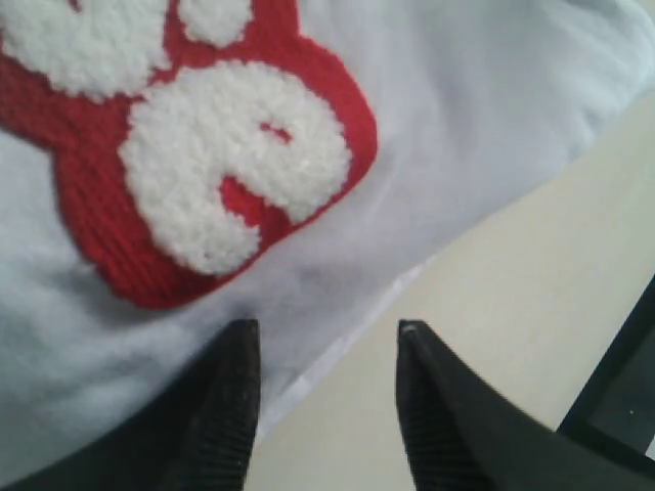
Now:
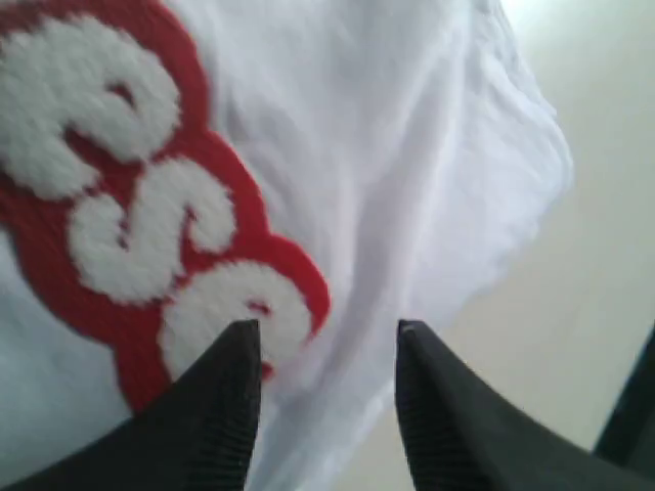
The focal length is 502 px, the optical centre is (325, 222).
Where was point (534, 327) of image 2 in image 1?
[588, 197]
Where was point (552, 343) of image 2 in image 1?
[604, 216]
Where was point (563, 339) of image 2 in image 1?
[616, 212]
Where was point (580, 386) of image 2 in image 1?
[628, 264]
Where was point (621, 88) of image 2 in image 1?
out of view
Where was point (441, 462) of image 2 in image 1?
on the gripper
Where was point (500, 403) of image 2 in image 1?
on the gripper
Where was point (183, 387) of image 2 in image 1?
on the gripper
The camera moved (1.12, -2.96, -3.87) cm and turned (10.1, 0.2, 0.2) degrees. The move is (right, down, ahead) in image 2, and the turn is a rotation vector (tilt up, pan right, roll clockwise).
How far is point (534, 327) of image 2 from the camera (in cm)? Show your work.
In image 1: (588, 197)
Lens distortion: small
With the camera's turn undone = (588, 197) rotated by (-10.1, -0.2, -0.2) degrees = (588, 285)
Parallax in x = 588 − 534 = 54 px
Pixels from centre = 588 − 325 = 263 px
Depth = (focal length × move right − pixels from centre × move ahead) / parallax = (502 × 1.12 − 263 × (-3.87)) / 54 = (562.24 − (-1017.81)) / 54 = 1580.05 / 54 = 29.3 cm
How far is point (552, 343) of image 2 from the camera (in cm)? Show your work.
In image 1: (604, 216)
Lens distortion: small
With the camera's turn undone = (604, 216) rotated by (-10.1, -0.2, -0.2) degrees = (606, 304)
Parallax in x = 606 − 552 = 54 px
Pixels from centre = 606 − 325 = 281 px
Depth = (focal length × move right − pixels from centre × move ahead) / parallax = (502 × 1.12 − 281 × (-3.87)) / 54 = (562.24 − (-1087.47)) / 54 = 1649.71 / 54 = 30.6 cm
